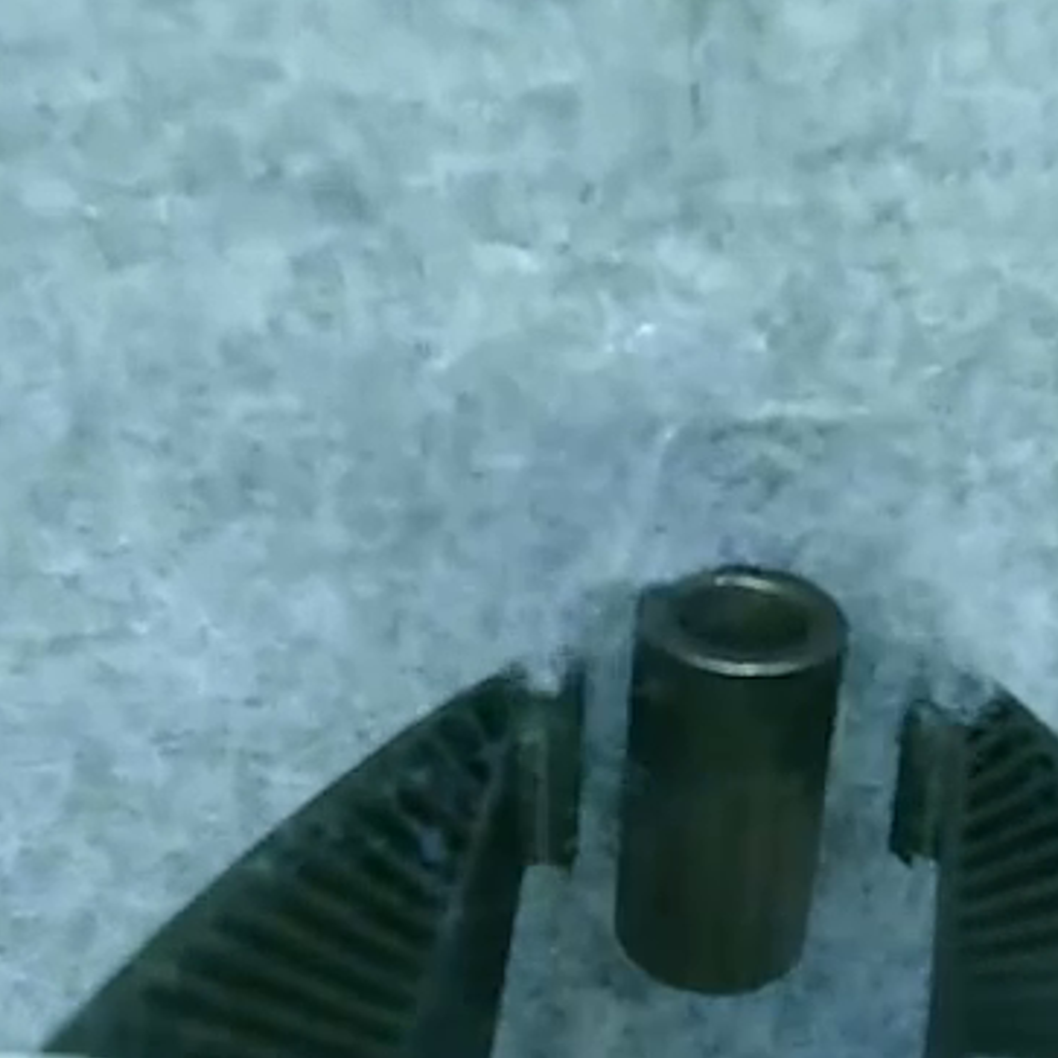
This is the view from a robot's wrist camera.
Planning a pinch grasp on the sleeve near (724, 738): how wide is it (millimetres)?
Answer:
18
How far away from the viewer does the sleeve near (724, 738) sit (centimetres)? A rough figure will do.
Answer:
11
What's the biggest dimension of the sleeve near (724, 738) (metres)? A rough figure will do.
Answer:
0.04
